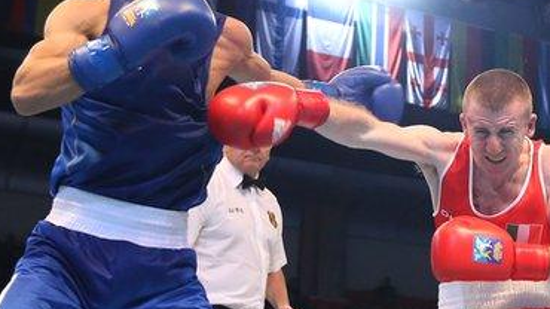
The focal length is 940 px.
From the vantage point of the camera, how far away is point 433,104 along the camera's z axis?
8.64 meters

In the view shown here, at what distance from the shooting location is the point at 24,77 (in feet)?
5.93

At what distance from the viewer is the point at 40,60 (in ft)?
5.98

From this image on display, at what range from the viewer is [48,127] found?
9.58 metres

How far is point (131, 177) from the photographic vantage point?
1923 mm

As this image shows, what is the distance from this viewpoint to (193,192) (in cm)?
201

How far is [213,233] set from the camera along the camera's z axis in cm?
320

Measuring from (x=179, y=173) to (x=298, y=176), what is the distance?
8822 millimetres

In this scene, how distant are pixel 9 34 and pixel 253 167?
5879 mm

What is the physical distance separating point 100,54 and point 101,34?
23 centimetres

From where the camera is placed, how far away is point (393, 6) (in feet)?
28.6

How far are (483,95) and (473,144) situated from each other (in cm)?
13

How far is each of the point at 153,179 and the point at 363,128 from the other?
0.65 metres

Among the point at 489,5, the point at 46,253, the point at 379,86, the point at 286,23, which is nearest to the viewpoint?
the point at 46,253

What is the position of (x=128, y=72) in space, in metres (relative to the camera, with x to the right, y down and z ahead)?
(-0.30, -0.17, 1.91)

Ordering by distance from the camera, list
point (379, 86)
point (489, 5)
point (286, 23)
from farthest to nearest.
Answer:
point (489, 5) > point (286, 23) > point (379, 86)

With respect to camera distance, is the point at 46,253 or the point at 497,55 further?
the point at 497,55

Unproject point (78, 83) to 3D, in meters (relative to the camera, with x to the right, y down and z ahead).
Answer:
(-0.37, -0.13, 1.76)

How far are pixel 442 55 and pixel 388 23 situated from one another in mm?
610

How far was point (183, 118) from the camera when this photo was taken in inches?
77.9

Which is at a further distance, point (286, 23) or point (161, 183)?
point (286, 23)

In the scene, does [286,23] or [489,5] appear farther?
[489,5]

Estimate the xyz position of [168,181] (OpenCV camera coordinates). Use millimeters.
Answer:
(-219, 57, 1952)
